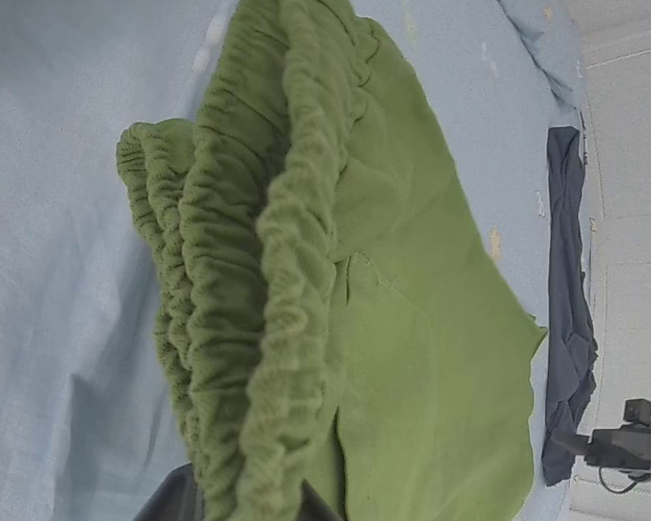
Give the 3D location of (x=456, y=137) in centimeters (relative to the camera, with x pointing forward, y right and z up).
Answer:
(34.6, 12.2, 11.0)

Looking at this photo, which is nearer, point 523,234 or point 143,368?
point 143,368

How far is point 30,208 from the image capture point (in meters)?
0.102

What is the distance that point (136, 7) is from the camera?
131 millimetres

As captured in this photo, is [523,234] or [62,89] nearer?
[62,89]

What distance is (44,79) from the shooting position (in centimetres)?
10.4

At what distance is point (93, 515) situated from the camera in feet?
0.356

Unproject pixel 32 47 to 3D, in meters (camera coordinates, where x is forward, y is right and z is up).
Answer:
(0.100, -0.100, 0.079)

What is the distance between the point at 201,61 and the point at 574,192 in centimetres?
72.0

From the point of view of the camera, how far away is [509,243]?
0.437 m

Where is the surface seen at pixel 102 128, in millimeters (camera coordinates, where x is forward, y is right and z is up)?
(121, -79, 50)

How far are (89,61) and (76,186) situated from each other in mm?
50

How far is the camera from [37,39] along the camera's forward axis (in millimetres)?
102

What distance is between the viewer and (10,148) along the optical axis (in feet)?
0.317

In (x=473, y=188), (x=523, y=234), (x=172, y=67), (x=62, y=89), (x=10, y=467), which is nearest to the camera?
(x=10, y=467)

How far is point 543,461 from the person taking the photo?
58.1cm

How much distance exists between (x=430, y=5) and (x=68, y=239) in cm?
39.7

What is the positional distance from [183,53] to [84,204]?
8.0cm

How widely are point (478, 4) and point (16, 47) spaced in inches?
22.71

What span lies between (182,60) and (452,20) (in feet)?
1.194

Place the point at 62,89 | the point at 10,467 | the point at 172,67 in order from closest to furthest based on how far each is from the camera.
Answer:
the point at 10,467 < the point at 62,89 < the point at 172,67

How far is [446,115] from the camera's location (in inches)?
13.19

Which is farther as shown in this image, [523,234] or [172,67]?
[523,234]
